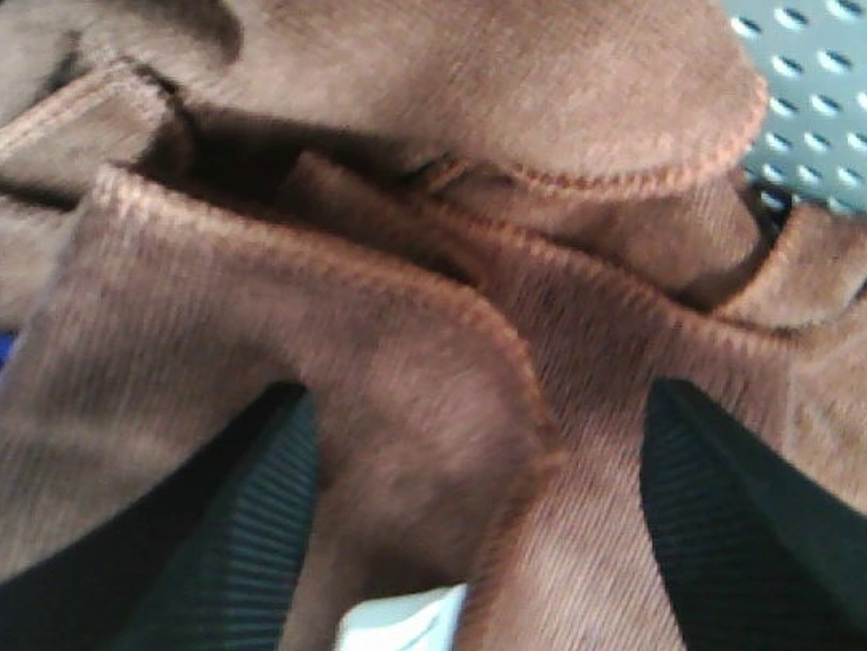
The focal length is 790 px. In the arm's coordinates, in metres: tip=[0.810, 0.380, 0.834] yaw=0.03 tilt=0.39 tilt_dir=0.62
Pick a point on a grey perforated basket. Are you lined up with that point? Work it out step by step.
Grey perforated basket: pixel (864, 122)
Where the gripper would land: (471, 433)
Offset right in the picture ≈ 0.064 m
Offset up in the picture ≈ 0.049 m
Picture right, in the arm's axes = (cos(yaw), sin(yaw)) = (cos(0.03), sin(0.03)) = (1.000, 0.030)
Picture up, in the arm's axes = (-sin(yaw), cos(yaw)) = (-0.030, 1.000)
Move = offset right · picture right + offset up · picture up = 0.064 · (1.000, 0.030) + 0.049 · (-0.030, 1.000) = (0.063, 0.051) m
New position = tip + move = (0.810, 0.380) + (0.063, 0.051) = (0.873, 0.431) m
Length of the move = √(0.063² + 0.051²) = 0.081 m
Lined up (within 0.02 m)? 0.081 ≥ 0.02, so no
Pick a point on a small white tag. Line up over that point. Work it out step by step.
Small white tag: pixel (401, 624)
Where the gripper would land: (471, 433)
Offset right in the picture ≈ -0.013 m
Offset up in the picture ≈ -0.025 m
Picture right, in the arm's axes = (cos(yaw), sin(yaw)) = (cos(0.03), sin(0.03)) = (1.000, 0.030)
Picture up, in the arm's axes = (-sin(yaw), cos(yaw)) = (-0.030, 1.000)
Move = offset right · picture right + offset up · picture up = -0.013 · (1.000, 0.030) + (-0.025) · (-0.030, 1.000) = (-0.012, -0.025) m
New position = tip + move = (0.810, 0.380) + (-0.012, -0.025) = (0.798, 0.355) m
Length of the move = √((-0.012)² + (-0.025)²) = 0.028 m
Already lined up (within 0.02 m)? 0.028 ≥ 0.02, so no
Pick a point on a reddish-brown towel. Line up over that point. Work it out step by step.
Reddish-brown towel: pixel (449, 202)
Where the gripper would land: (471, 433)
Offset right in the picture ≈ 0.006 m, after correcting for the viewing angle (in raw pixels, the point is left of the landing spot)
Offset up in the picture ≈ 0.033 m
Picture right, in the arm's axes = (cos(yaw), sin(yaw)) = (cos(0.03), sin(0.03)) = (1.000, 0.030)
Picture up, in the arm's axes = (-sin(yaw), cos(yaw)) = (-0.030, 1.000)
Move = offset right · picture right + offset up · picture up = 0.006 · (1.000, 0.030) + 0.033 · (-0.030, 1.000) = (0.005, 0.033) m
New position = tip + move = (0.810, 0.380) + (0.005, 0.033) = (0.815, 0.413) m
Length of the move = √(0.005² + 0.033²) = 0.033 m
Already lined up (within 0.02 m)? 0.033 ≥ 0.02, so no
